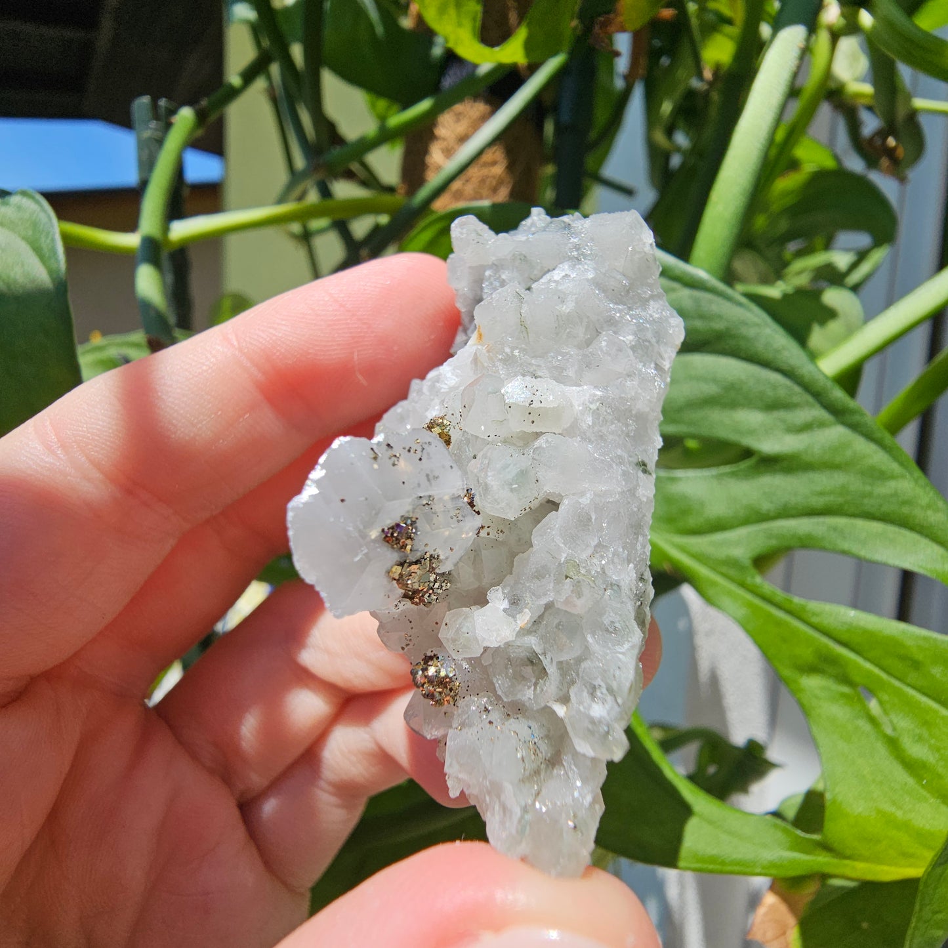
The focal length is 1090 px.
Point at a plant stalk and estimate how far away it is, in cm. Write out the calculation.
Location: (229, 223)
Edges: (64, 243), (403, 200)
Span in pixels = sqrt((403 - 64)**2 + (243 - 200)**2) = 342 px
Real span ~ 11.0 cm
Depth = focal length * real span / span in pixels = 1090 * 11.0 / 342 = 35.1 cm
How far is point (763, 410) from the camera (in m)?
0.303
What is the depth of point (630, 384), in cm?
26.5
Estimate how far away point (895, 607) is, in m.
0.437
